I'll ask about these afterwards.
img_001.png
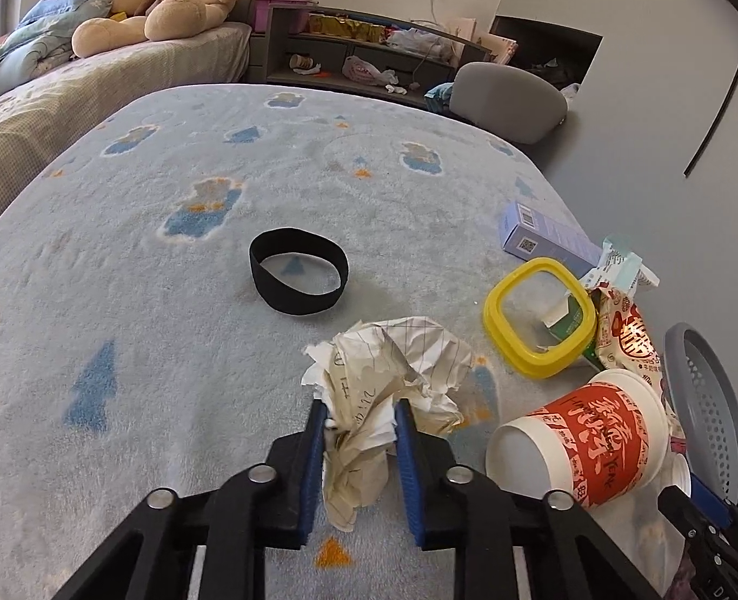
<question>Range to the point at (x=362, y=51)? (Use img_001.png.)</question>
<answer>Roughly 47.3 in.</answer>
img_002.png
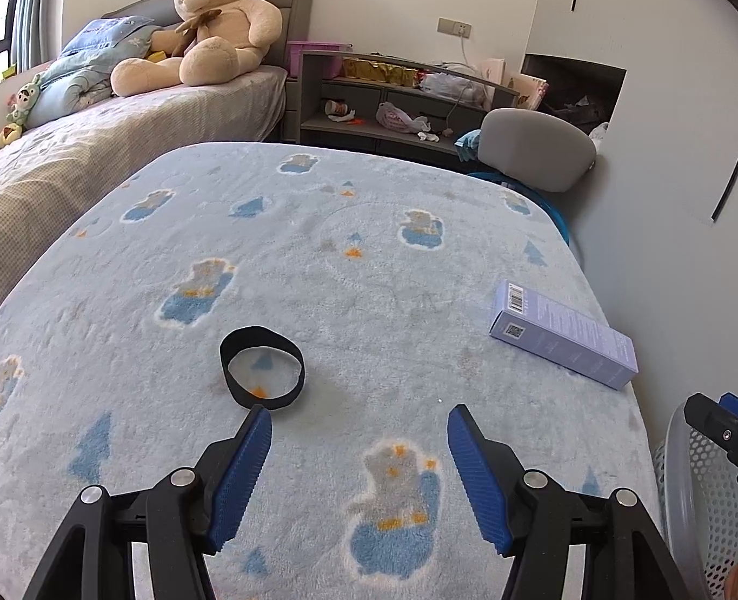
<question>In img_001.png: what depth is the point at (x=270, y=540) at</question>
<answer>Somewhere near 2.3 in.</answer>
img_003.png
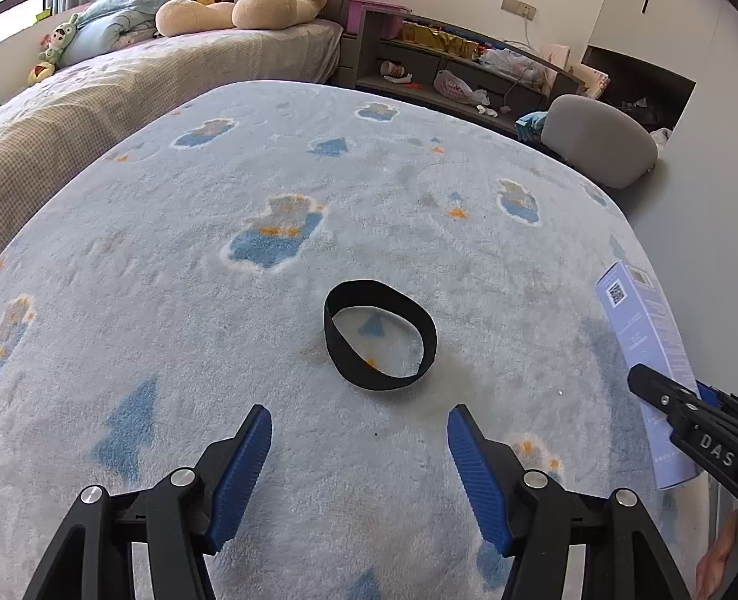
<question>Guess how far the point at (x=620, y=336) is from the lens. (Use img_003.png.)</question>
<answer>About 6.9 in from the camera.</answer>
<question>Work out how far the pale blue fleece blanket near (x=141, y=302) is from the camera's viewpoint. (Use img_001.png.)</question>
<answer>It's 6.4 in away.</answer>
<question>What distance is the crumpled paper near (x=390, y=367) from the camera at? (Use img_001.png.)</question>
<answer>About 5.2 in.</answer>
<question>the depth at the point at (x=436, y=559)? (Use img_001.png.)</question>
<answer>I'd say 4.4 in.</answer>
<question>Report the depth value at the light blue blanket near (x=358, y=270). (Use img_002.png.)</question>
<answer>Looks like 12.0 in.</answer>
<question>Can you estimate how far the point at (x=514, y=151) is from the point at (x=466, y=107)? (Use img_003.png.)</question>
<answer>My estimate is 32.2 in.</answer>
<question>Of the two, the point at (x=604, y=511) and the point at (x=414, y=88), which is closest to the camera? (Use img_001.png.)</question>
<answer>The point at (x=604, y=511), I think.</answer>
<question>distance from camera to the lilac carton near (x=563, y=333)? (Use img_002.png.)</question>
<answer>I'd estimate 9.5 in.</answer>
